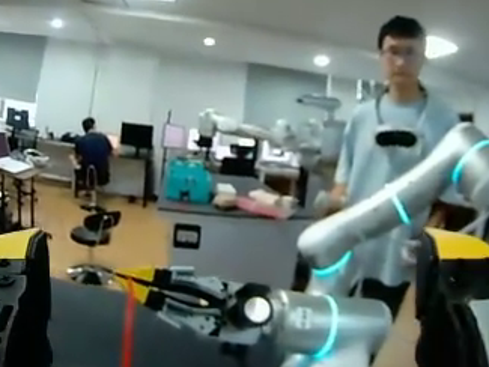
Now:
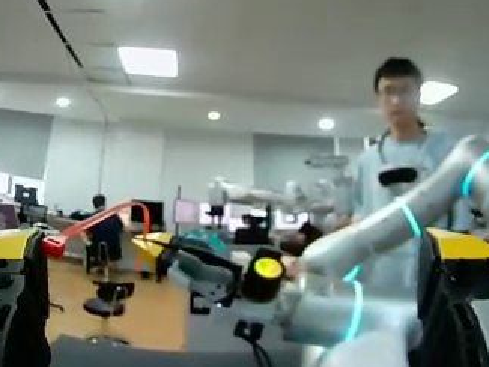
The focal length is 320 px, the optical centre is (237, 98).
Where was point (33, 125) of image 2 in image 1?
[27, 46]
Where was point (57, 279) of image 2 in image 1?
[47, 204]
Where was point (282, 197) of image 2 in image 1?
[271, 135]
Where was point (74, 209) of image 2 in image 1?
[64, 132]
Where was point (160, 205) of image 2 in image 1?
[149, 129]
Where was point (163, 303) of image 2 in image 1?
[147, 225]
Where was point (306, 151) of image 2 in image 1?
[298, 83]
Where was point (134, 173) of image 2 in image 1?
[126, 96]
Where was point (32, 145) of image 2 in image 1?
[25, 66]
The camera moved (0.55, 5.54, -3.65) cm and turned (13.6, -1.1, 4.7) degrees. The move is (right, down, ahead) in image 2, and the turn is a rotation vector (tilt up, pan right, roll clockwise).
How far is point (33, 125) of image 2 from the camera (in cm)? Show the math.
Same point in image 1: (27, 46)
Lens distortion: too large to triangulate
Depth by eye ≈ 508.8 cm
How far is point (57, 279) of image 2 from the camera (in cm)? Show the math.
Same point in image 1: (47, 204)
Lens distortion: too large to triangulate
Depth by eye ≈ 306.7 cm
